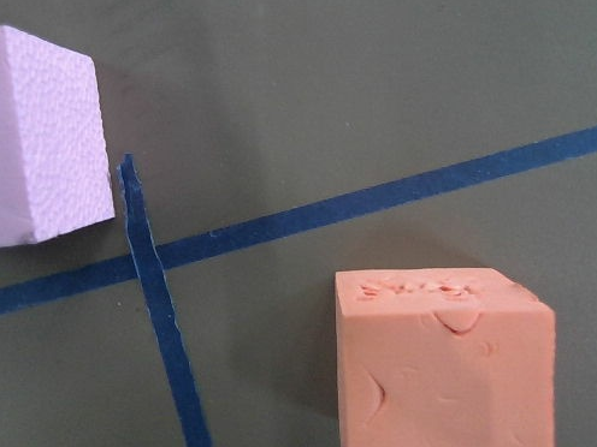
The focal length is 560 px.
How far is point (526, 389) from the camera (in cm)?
15.7
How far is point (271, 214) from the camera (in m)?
0.21
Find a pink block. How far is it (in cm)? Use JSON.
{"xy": [34, 156], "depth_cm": 15.5}
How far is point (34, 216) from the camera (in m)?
0.15
